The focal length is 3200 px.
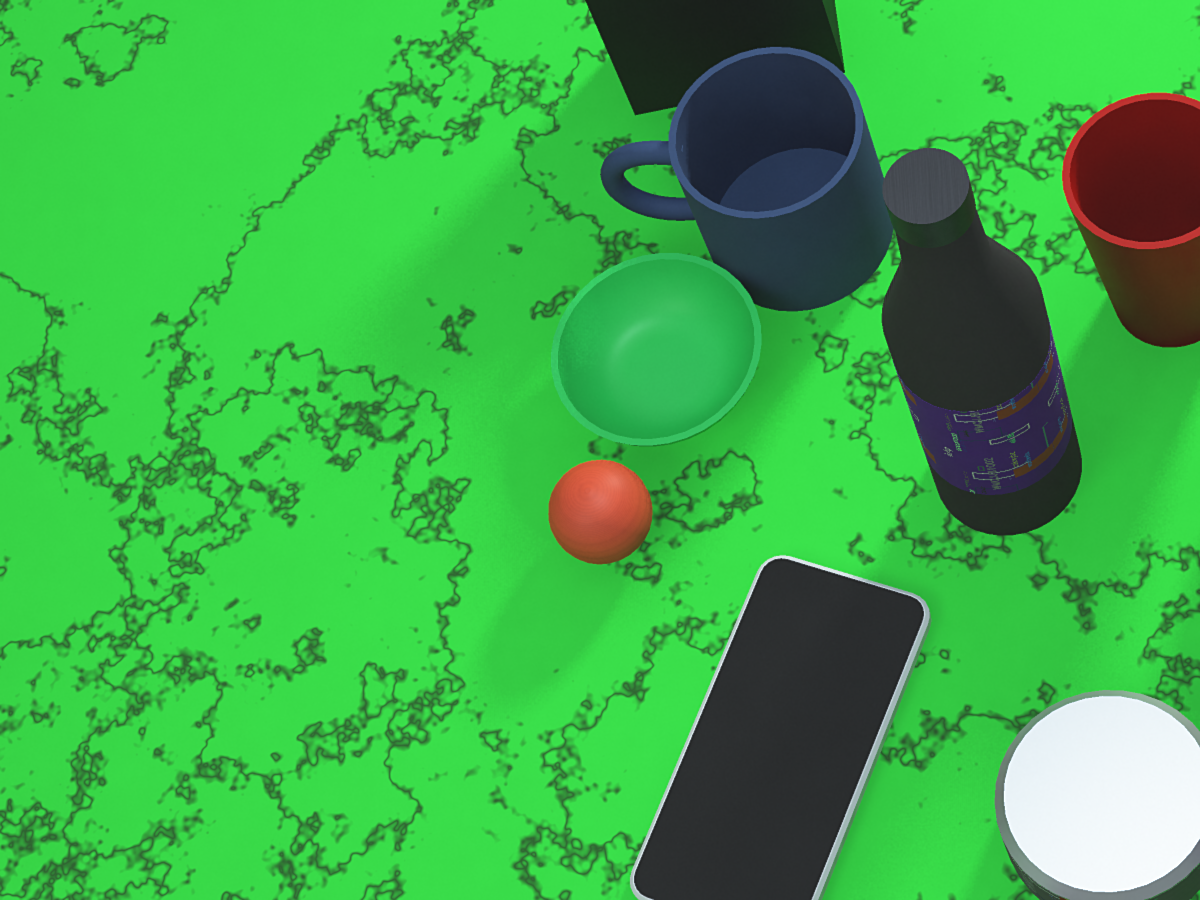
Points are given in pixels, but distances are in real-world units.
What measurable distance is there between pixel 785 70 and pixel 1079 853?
1.152ft

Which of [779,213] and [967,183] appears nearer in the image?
[967,183]

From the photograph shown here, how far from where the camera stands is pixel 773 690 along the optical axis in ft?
4.178

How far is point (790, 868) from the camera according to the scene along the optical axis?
4.068ft

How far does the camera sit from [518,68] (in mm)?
1440

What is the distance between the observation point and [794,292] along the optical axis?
1339 millimetres

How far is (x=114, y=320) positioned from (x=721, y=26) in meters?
0.304

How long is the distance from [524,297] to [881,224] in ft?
0.527

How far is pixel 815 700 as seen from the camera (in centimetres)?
126.7

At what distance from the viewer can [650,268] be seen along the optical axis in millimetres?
1353

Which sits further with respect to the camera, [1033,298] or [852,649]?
[852,649]

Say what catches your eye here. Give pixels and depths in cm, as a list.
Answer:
- ball (600, 512): 128.9 cm
- bowl (656, 349): 135.7 cm

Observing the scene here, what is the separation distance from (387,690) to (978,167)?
334 millimetres

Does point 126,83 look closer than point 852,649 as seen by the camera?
No

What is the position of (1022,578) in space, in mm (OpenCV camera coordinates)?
(169, 51, 1278)

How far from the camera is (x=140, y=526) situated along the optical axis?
138.4 centimetres

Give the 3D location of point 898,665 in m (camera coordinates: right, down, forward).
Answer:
(0.118, 0.085, 1.265)

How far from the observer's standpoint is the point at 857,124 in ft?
4.235
